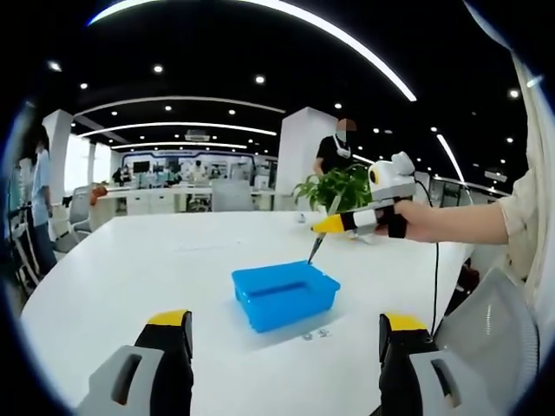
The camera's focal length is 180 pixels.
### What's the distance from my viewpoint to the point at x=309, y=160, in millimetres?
~2963 mm

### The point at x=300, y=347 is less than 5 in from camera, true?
no

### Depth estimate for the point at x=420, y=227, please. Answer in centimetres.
~23.1 cm

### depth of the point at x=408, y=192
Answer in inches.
~9.4 in

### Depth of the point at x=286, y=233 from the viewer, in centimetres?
~77.8 cm

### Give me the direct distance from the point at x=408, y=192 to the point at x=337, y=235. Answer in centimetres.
~60.2 cm

